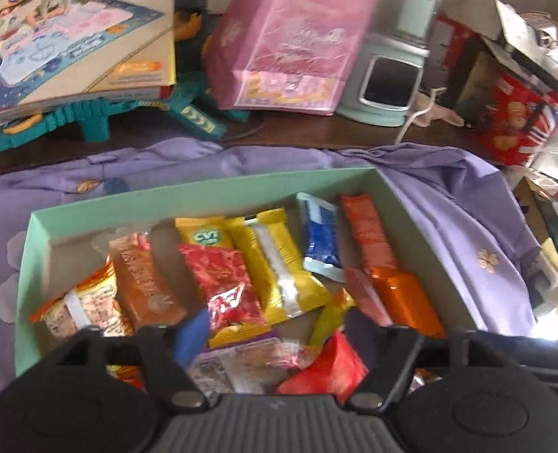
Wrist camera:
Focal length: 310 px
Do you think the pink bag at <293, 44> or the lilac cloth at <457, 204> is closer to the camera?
pink bag
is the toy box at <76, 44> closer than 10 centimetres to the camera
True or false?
False.
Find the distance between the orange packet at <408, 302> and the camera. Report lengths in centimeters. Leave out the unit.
26.8
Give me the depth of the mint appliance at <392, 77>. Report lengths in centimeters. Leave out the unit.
47.1
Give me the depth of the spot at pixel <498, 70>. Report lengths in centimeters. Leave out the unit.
54.9
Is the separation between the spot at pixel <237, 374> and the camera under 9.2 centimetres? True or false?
False.
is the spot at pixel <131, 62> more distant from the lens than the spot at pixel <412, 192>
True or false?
False.
